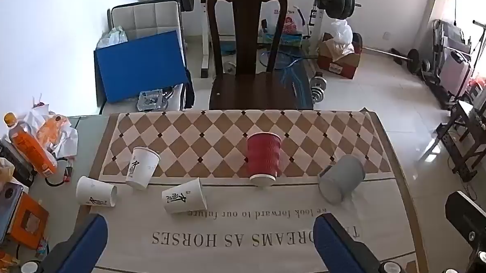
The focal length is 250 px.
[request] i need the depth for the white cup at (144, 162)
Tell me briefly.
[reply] About 23 inches from the camera.
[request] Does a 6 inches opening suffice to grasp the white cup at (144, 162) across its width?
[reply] yes
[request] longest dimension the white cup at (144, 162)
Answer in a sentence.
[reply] It's about 4 inches long.
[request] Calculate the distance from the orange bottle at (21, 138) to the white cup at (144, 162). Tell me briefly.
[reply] About 13 inches apart.
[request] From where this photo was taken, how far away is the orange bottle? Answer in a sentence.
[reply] It's roughly 20 inches from the lens.
